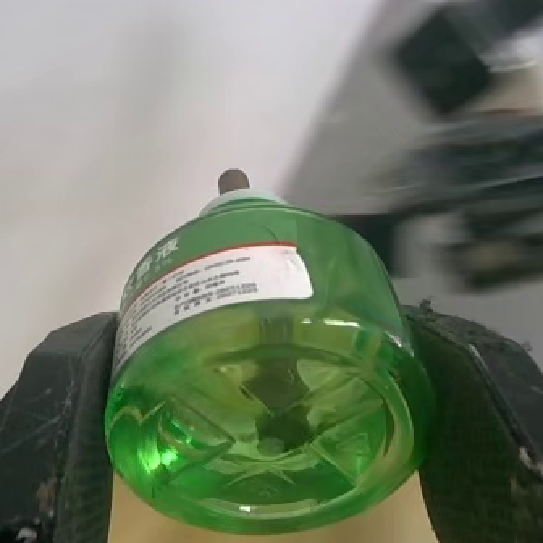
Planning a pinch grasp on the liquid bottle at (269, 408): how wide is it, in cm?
4.5 centimeters.
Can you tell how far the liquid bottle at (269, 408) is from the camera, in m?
0.080 meters.
